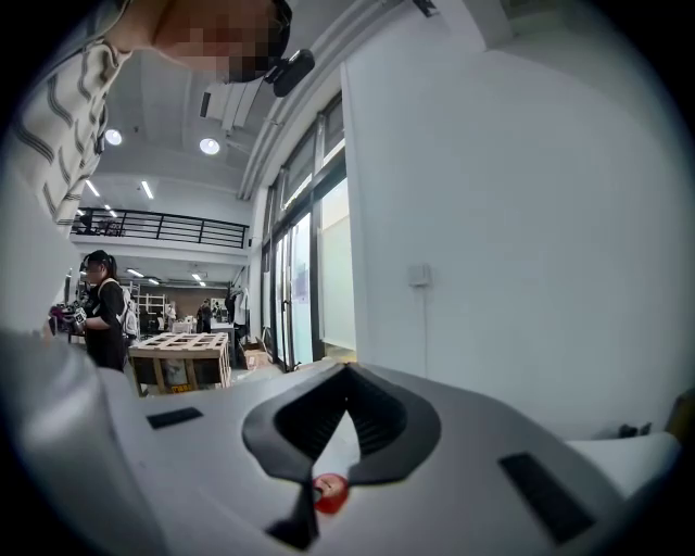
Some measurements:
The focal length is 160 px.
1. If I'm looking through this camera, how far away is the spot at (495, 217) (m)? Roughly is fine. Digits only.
0.41
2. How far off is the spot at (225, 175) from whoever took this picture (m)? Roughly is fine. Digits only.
3.96
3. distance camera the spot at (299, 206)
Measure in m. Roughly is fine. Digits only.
2.16
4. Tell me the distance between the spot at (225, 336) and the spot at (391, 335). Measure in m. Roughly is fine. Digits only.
1.19
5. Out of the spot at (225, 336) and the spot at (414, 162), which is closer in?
spot at (414, 162)
